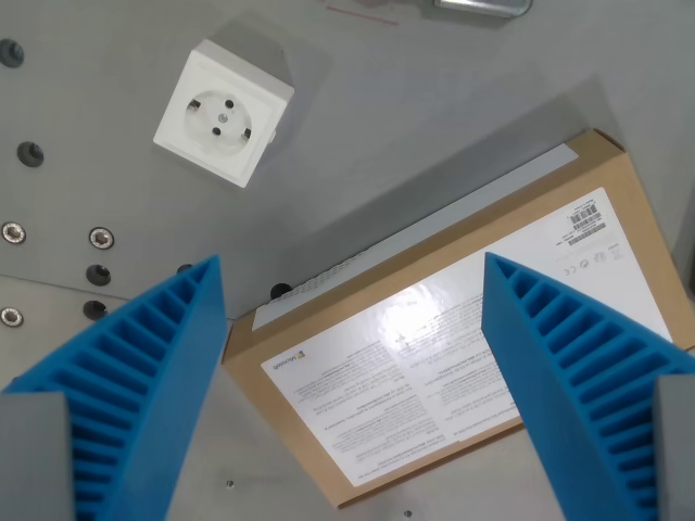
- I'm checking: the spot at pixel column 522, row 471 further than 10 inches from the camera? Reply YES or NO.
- YES.
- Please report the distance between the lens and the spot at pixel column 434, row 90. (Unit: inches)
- Approximately 17.0 inches.
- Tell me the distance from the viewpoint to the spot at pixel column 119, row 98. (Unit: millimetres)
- I'd estimate 433 millimetres.
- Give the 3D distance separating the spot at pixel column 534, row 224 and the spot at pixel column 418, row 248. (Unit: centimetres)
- My estimate is 7.5 centimetres.
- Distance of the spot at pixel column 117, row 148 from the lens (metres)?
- Close to 0.448 metres.
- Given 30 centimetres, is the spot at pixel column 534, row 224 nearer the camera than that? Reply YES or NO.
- NO.
